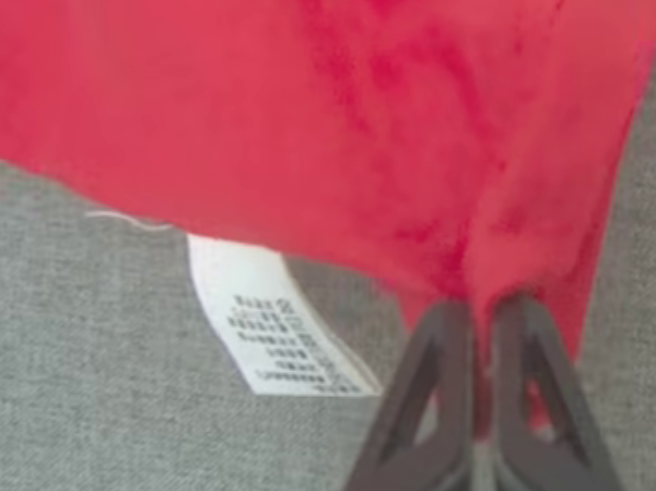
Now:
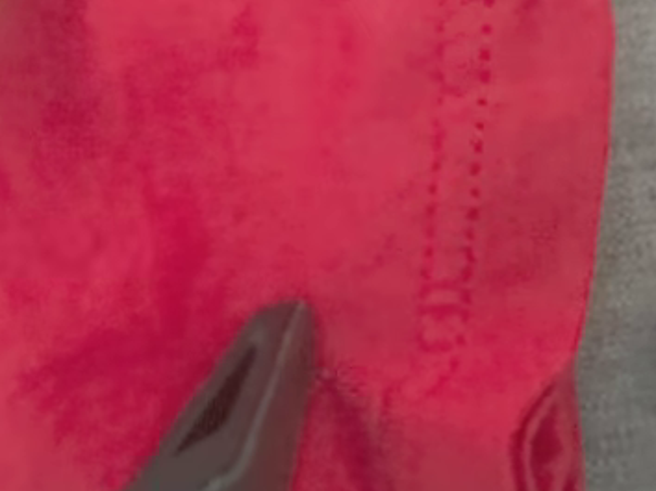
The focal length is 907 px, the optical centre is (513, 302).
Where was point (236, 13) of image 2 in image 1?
out of view
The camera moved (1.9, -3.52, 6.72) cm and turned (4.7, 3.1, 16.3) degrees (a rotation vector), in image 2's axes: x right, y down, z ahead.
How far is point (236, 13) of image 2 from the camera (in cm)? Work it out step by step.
In image 1: out of view, so can't triangulate
Depth ≈ 10.5 cm
